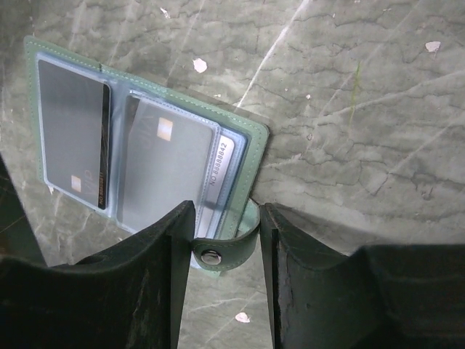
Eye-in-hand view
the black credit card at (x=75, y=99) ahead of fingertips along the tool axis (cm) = 6
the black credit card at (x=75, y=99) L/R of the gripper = left
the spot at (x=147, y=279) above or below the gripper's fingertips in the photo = below
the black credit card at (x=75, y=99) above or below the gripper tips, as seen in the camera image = above
